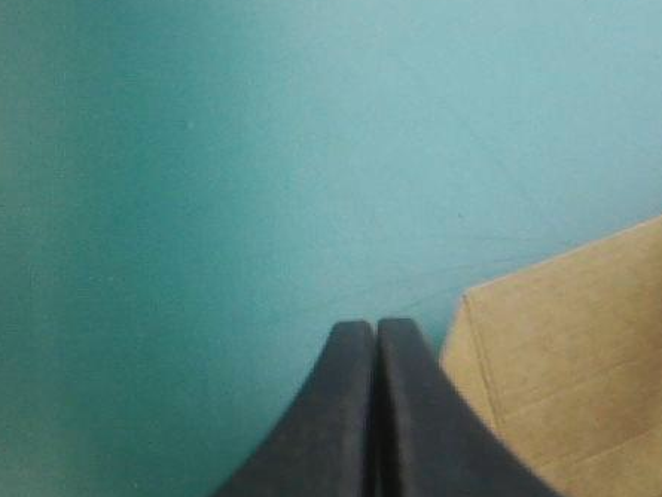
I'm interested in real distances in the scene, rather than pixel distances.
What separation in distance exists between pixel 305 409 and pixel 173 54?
31.5cm

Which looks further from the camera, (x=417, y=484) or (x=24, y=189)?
(x=24, y=189)

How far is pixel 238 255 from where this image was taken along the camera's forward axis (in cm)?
34.6

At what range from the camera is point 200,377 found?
330 mm

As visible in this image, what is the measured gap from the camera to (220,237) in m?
0.348

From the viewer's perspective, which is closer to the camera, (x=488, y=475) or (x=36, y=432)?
(x=488, y=475)

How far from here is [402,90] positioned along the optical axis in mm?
375

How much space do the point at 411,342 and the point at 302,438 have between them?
28 mm

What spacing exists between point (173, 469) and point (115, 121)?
163 millimetres

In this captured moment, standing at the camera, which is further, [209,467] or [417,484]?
[209,467]

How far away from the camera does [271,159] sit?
360 millimetres

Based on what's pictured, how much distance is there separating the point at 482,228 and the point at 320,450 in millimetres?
287

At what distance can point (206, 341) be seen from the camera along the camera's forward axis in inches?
13.17

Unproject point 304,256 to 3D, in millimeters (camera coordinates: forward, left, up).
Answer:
(347, 12, -4)

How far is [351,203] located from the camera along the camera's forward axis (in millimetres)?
356

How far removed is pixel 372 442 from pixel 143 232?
0.262m

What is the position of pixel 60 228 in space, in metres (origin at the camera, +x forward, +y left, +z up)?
(0.343, 0.123, 0.010)

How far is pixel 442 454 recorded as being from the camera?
0.262 ft

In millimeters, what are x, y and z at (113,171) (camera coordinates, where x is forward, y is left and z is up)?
(353, 102, 37)

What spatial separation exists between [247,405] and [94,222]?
10.9 centimetres

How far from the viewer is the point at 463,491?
73 millimetres
